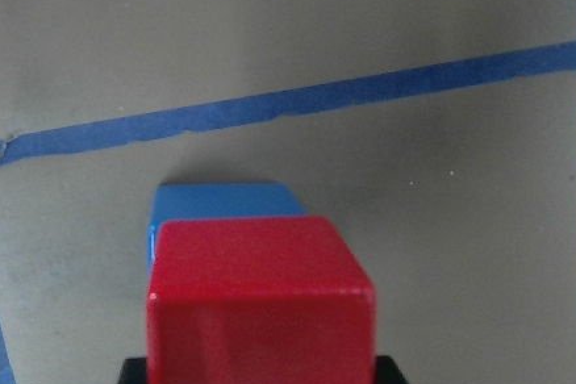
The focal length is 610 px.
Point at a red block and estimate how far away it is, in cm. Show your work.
Pixel: (263, 301)
Endpoints: (149, 350), (374, 350)
Span in the image = 374 - 149 = 225 px
True span ≈ 5.1 cm
Distance from the camera = focal length × true span / span in the image = 610 × 5.1 / 225 = 13.8 cm
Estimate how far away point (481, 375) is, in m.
0.245
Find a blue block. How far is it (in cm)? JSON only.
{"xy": [178, 203], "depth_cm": 20.2}
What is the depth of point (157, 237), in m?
0.174
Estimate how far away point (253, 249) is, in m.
0.157
